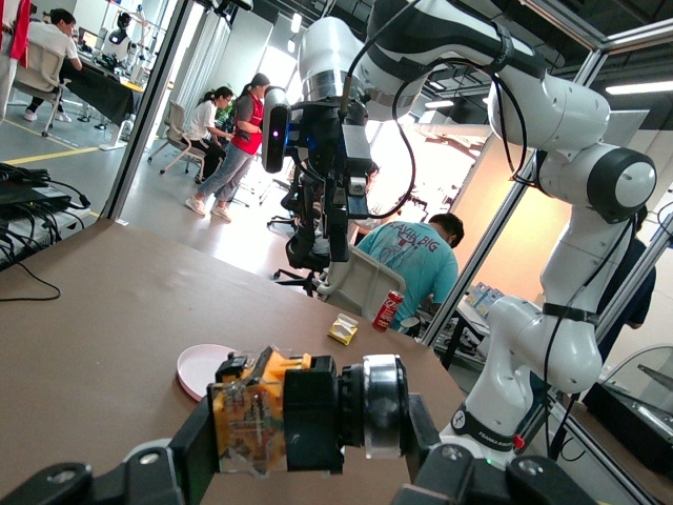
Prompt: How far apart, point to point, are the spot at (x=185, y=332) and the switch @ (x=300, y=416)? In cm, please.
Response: That's roughly 88 centimeters.

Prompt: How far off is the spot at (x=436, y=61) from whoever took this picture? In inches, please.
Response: 20 inches.

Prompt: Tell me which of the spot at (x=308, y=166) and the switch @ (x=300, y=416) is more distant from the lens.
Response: The more distant is the spot at (x=308, y=166).

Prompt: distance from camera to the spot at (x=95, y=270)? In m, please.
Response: 1.00 meters.

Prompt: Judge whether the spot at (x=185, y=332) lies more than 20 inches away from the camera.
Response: yes

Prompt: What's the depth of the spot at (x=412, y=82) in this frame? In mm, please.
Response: That's 538 millimeters.

